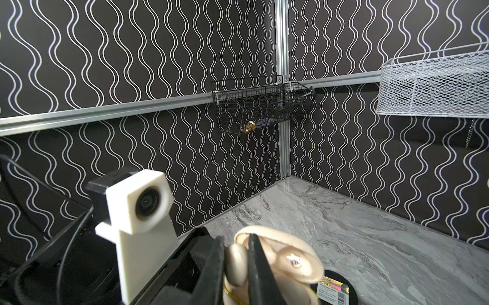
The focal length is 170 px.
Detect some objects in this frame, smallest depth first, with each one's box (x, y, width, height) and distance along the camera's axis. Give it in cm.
1. small gold object: [243, 121, 13, 12]; 53.8 cm
2. black wire basket: [212, 75, 103, 60]; 67.2 cm

